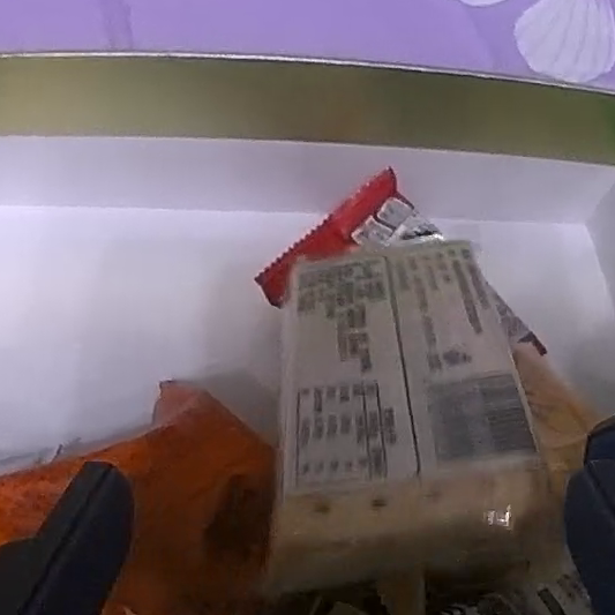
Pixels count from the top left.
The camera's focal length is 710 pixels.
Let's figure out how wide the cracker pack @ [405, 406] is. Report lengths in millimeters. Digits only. 53
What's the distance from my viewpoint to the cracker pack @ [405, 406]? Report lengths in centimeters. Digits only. 15.1
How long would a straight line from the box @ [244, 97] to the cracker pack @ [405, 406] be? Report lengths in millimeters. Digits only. 109
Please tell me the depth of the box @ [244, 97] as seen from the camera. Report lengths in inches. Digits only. 8.1
